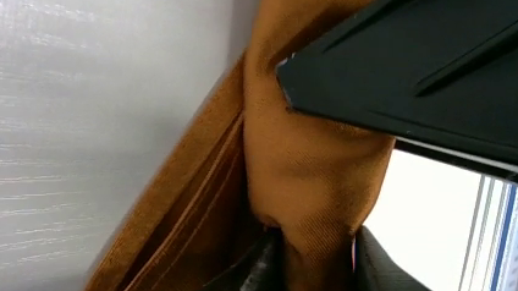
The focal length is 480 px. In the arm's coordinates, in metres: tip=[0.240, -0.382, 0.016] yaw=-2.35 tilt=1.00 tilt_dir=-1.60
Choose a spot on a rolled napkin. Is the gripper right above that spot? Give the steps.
Rolled napkin: at (310, 163)
Where the gripper would land: (284, 227)
Gap right in the image ≈ -0.013 m (measured parallel to the ground, though from here the point appears right of the landing spot)
Gap up in the image ≈ 0.028 m
Image right, in the arm's axes = (cos(yaw), sin(yaw)) = (cos(-2.35), sin(-2.35)) = (-0.703, -0.711)
Image up, in the arm's axes = (-sin(yaw), cos(yaw)) = (0.711, -0.703)
Move = gap right × image right + gap up × image up = -0.013 × (-0.703, -0.711) + 0.028 × (0.711, -0.703) = (0.029, -0.010) m
Goal = tip + move = (0.240, -0.382) + (0.029, -0.010) = (0.269, -0.392) m
Distance to move = √(0.029² + (-0.010)²) = 0.031 m
Lined up (within 0.02 m)? 0.031 ≥ 0.02, so no
